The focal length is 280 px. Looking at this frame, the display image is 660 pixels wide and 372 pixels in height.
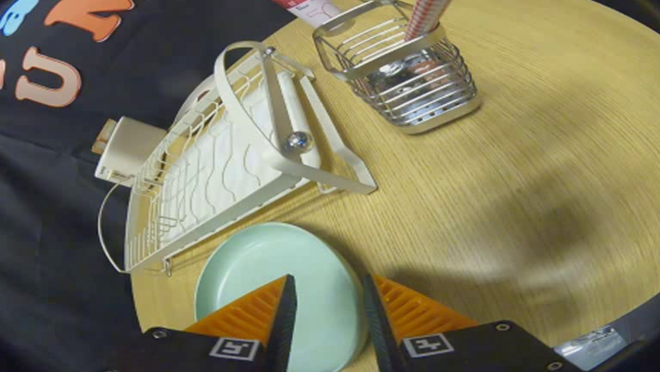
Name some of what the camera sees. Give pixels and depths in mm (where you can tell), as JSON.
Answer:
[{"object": "wire basket", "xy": [404, 83]}, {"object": "cord", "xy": [102, 232]}, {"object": "pale green plate", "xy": [310, 276]}, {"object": "red-and-white checked handle", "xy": [434, 1]}, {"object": "wooden table", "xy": [551, 147], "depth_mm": 138}, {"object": "white dish rack", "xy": [223, 156], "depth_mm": 384}]

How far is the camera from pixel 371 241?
205 mm

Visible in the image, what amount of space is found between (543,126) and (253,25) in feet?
2.046

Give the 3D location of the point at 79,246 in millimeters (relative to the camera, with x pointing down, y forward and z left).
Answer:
(248, 674, 872)

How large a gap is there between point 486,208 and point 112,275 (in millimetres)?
1119

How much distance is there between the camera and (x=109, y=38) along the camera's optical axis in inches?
16.72

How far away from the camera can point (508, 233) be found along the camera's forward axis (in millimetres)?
146

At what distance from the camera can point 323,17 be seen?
1.130ft

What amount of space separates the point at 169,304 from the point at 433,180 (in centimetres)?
45.1

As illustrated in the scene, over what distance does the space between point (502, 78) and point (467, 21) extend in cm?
9.5

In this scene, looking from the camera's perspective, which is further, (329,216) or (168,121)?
(168,121)

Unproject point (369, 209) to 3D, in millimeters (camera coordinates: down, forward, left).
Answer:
(21, 214, -30)

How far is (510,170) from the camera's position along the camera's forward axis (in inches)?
6.05

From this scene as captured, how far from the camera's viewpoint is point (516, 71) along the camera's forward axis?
158mm

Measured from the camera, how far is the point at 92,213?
744mm

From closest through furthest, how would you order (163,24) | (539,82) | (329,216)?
(539,82) → (329,216) → (163,24)

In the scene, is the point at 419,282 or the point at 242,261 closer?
the point at 419,282

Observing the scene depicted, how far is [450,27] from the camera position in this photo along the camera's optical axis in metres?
0.211
